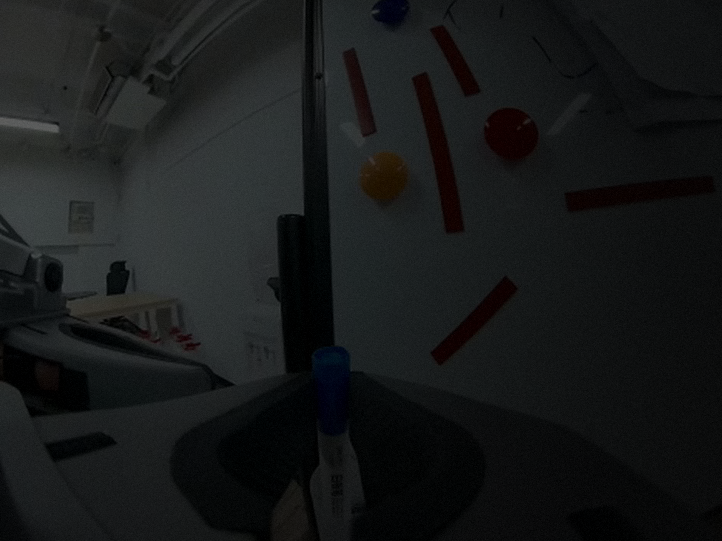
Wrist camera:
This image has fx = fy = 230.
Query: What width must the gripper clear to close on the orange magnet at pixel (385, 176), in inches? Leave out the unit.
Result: 1.2
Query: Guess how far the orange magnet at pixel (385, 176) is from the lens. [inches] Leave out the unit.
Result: 5.1
